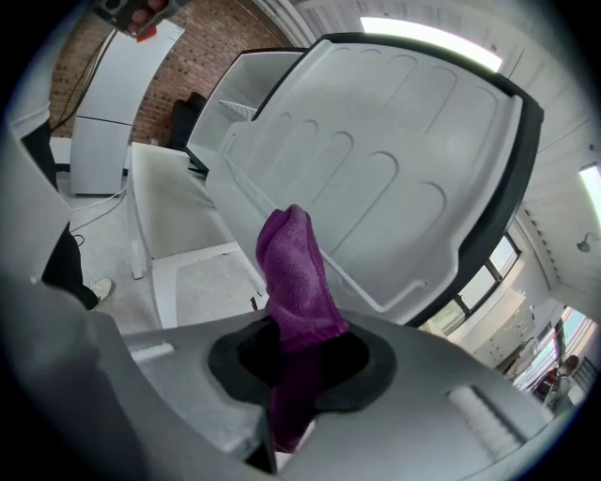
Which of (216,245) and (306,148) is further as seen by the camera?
(216,245)

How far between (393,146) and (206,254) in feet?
0.986

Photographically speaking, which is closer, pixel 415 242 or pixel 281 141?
pixel 415 242

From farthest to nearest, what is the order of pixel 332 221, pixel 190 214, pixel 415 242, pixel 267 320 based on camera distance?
1. pixel 190 214
2. pixel 332 221
3. pixel 415 242
4. pixel 267 320

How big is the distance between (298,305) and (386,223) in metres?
0.103

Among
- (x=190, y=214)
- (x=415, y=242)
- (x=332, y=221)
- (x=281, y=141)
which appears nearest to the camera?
(x=415, y=242)

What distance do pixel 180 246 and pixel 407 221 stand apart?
0.967ft

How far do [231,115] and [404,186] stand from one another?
673 millimetres

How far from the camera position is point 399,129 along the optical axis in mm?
108

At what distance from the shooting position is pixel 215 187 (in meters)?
0.215

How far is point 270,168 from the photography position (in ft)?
0.675

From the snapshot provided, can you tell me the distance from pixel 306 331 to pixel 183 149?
2.334 ft

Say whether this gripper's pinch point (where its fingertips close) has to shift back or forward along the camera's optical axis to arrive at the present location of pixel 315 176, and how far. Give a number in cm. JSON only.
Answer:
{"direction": "forward", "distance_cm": 5.8}

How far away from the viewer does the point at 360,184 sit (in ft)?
0.442

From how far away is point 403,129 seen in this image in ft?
0.349

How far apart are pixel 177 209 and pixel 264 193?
200mm

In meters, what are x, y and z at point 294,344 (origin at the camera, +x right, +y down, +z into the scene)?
(-0.005, 0.065, 0.075)

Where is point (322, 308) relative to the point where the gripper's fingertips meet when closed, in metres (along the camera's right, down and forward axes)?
(0.019, -0.010, -0.026)

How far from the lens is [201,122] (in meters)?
0.375

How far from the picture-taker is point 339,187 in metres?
0.147

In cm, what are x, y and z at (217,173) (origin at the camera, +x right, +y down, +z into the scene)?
(-15.0, -11.4, 21.3)

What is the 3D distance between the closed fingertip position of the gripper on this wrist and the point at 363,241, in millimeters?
85

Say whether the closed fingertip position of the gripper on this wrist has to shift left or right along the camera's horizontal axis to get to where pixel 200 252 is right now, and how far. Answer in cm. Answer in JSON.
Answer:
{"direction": "left", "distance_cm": 16.3}

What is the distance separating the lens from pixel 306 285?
0.285 ft

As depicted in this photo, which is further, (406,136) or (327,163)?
(327,163)

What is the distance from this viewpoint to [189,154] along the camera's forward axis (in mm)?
401

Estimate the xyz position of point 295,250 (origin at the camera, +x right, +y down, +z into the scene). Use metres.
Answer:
(-0.005, 0.008, 0.097)
